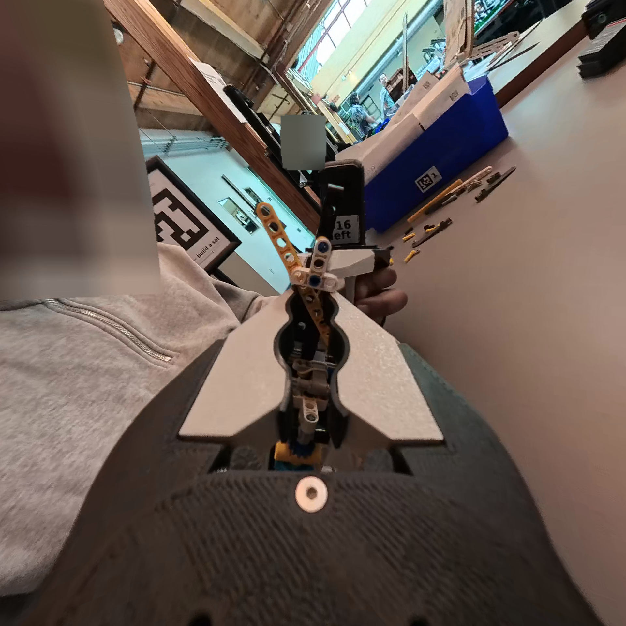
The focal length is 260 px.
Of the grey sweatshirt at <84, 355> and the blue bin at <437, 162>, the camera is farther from the blue bin.
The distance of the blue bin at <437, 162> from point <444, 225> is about 19 cm.
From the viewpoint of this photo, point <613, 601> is 9 cm away.
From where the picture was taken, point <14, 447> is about 19 cm away.
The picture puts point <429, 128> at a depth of 45 cm.
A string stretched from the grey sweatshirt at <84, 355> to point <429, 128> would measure 59 cm.
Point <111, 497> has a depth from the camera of 5 cm.
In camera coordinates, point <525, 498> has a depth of 5 cm.
